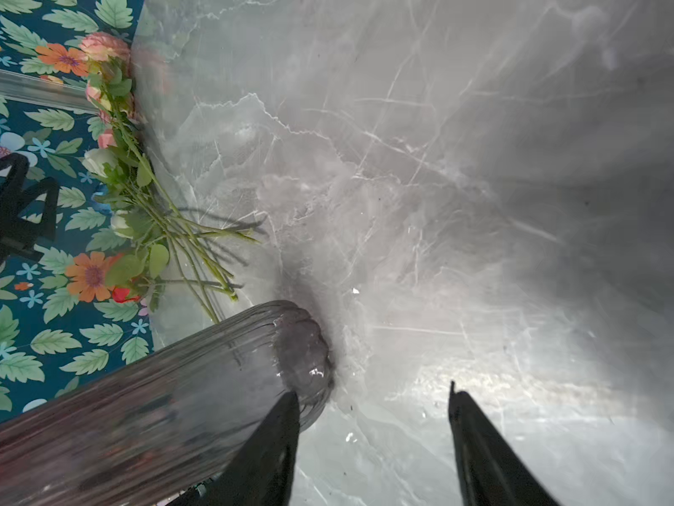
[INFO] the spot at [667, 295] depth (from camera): 9 cm
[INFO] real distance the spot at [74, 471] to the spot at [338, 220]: 18 cm
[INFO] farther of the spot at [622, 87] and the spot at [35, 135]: the spot at [35, 135]
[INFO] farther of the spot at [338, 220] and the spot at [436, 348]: the spot at [338, 220]
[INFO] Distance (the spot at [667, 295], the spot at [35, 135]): 100 cm
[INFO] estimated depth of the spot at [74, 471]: 15 cm
